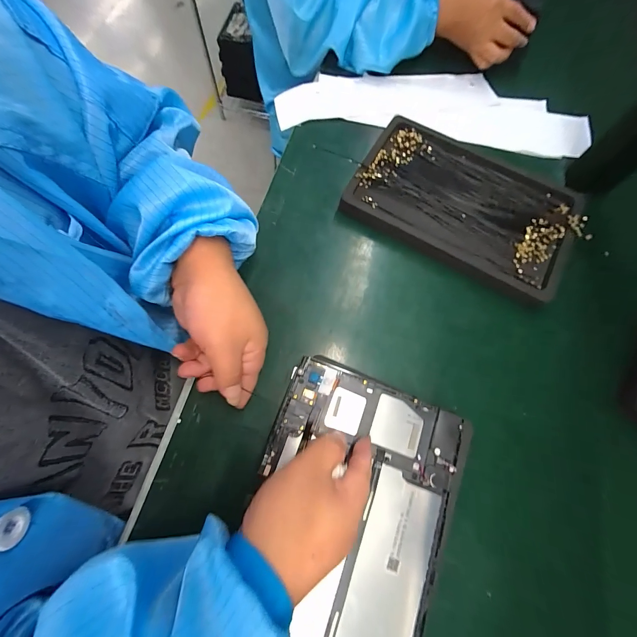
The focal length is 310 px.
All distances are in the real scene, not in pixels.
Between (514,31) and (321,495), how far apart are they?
0.577 meters

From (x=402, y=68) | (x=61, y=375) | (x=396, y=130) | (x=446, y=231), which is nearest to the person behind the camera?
(x=61, y=375)

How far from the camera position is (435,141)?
0.381m

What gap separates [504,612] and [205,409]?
297mm

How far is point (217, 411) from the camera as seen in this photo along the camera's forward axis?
0.934 feet

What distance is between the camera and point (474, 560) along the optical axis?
0.846 feet

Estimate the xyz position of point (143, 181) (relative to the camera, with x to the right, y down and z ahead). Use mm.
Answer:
(-122, -96, 216)

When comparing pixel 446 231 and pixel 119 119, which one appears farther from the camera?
pixel 446 231

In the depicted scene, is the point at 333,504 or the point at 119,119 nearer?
the point at 333,504

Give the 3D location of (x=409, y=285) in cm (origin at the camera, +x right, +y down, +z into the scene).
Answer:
(10.0, -3.7, 33.9)

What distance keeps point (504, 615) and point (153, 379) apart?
1.158 ft

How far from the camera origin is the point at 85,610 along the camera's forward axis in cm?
13.3

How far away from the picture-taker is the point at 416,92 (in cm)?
43.8

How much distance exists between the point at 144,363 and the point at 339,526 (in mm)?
209

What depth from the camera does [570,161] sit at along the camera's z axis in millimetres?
402

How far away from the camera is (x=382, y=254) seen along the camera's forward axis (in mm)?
347

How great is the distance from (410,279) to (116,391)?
291 millimetres

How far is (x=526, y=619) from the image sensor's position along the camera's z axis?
25.0 cm

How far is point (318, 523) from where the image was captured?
0.573 ft

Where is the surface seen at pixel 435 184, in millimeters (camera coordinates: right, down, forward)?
(138, -159, 366)

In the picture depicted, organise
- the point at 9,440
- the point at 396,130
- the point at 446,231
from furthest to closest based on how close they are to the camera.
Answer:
the point at 396,130
the point at 446,231
the point at 9,440

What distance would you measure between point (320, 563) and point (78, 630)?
10.8cm

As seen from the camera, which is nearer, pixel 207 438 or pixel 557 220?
pixel 207 438
